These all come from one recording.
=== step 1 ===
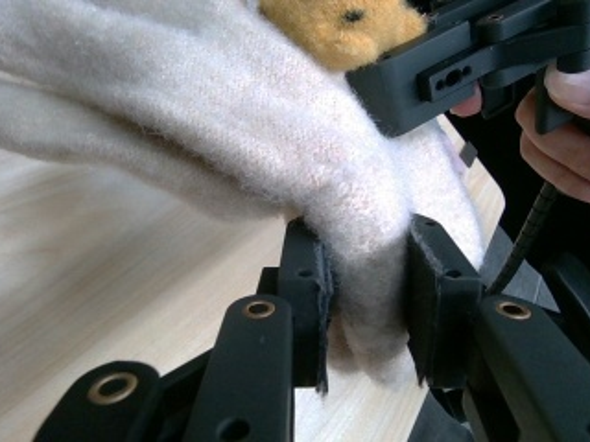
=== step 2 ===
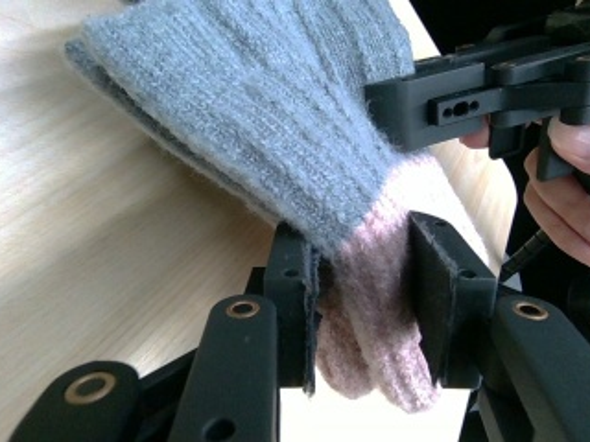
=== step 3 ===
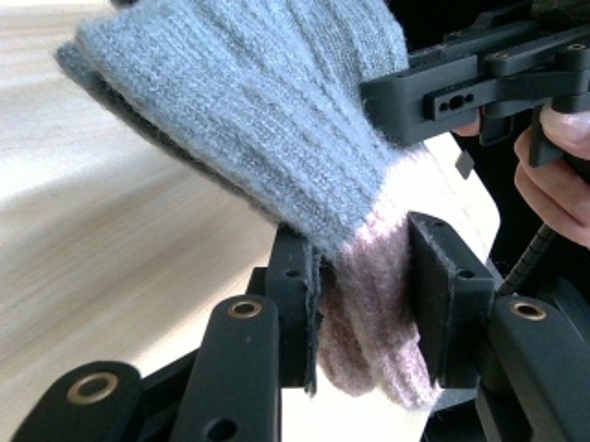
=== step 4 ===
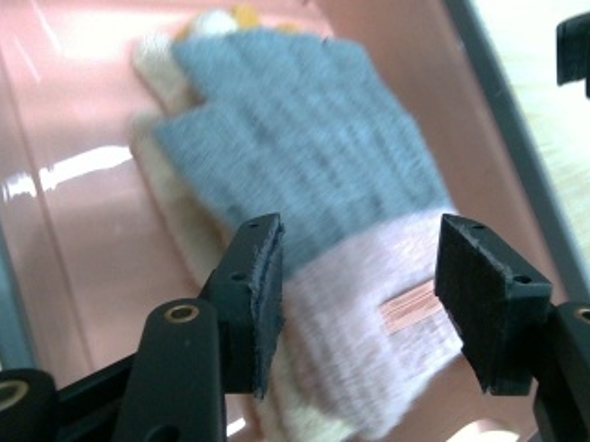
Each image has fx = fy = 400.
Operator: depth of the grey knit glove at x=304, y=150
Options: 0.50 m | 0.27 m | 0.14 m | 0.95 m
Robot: 0.14 m
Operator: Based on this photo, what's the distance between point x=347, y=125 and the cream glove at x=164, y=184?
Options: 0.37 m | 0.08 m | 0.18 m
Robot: 0.08 m
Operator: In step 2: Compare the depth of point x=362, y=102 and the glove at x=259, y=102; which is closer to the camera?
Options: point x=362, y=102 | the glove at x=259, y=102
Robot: the glove at x=259, y=102
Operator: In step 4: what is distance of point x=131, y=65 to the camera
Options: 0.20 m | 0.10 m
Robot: 0.20 m
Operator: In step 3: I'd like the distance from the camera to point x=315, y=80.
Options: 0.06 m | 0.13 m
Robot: 0.13 m
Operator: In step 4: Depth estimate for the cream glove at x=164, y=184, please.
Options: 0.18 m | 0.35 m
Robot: 0.18 m
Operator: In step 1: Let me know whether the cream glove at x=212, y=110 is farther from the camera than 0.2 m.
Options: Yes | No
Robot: No
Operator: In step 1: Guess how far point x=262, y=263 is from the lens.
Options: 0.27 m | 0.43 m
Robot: 0.27 m
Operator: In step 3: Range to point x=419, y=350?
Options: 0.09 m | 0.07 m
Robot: 0.09 m
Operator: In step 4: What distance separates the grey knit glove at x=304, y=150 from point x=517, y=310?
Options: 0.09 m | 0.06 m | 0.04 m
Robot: 0.09 m
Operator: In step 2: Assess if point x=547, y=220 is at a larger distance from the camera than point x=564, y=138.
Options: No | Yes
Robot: Yes
